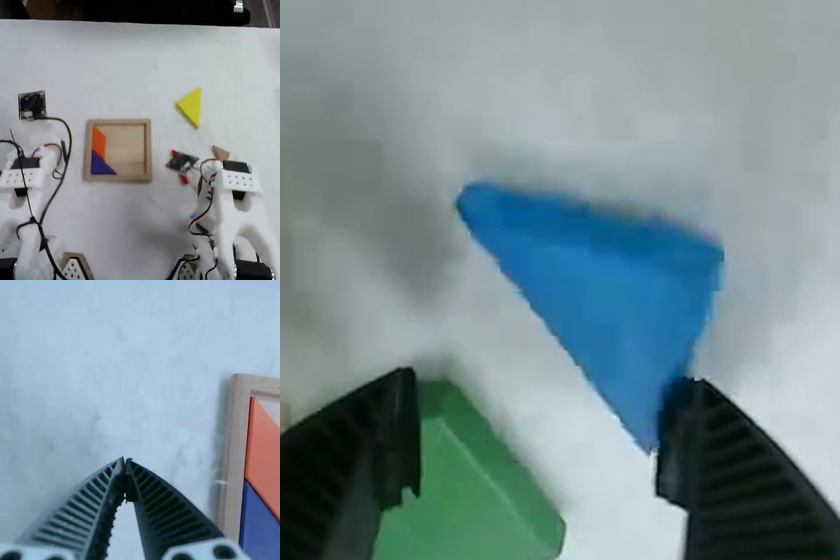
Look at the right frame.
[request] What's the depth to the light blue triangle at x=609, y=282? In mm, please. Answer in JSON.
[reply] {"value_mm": 107}
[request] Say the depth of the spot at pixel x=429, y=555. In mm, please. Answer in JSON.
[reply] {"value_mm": 141}
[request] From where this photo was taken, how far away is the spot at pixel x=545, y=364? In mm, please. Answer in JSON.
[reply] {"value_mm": 128}
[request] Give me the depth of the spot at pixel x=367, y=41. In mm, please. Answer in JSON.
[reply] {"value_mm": 103}
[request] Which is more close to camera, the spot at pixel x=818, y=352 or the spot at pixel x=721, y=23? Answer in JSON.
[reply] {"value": "spot at pixel x=721, y=23"}
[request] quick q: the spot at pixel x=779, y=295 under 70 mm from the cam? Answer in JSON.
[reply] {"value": false}
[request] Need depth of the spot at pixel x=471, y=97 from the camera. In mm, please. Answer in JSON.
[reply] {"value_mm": 105}
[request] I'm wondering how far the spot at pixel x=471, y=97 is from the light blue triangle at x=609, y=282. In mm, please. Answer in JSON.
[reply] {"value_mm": 29}
